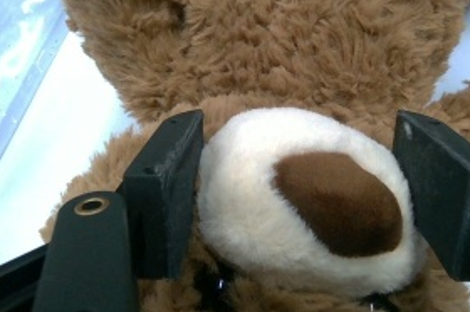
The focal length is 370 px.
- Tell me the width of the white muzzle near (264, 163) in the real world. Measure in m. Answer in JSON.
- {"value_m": 0.052}
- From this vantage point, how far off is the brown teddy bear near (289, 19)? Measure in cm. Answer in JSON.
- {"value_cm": 15.0}
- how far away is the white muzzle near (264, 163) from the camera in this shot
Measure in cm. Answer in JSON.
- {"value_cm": 9.0}
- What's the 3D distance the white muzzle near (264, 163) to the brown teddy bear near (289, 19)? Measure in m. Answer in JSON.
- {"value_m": 0.080}
